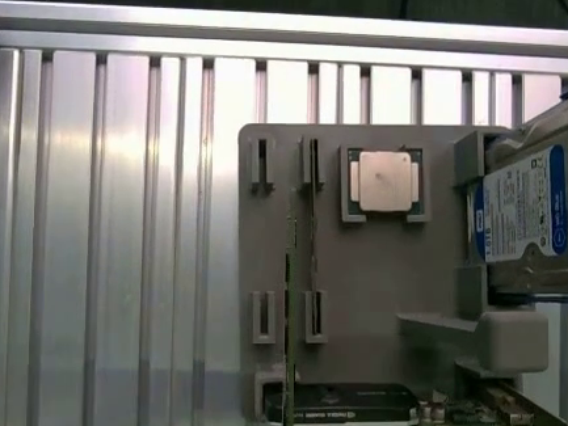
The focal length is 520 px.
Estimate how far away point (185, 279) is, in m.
0.380
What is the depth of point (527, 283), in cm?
30.2
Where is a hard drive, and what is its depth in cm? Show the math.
Location: (560, 203)
Edge pixels: (558, 105), (562, 293)
Apparent size = sqrt((562 - 558)^2 + (293 - 105)^2) = 188 px
Real size ≈ 10.0 cm
Distance from the camera = focal length * real size / apparent size = 520 * 10.0 / 188 = 27.7 cm
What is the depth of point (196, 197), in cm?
38.3
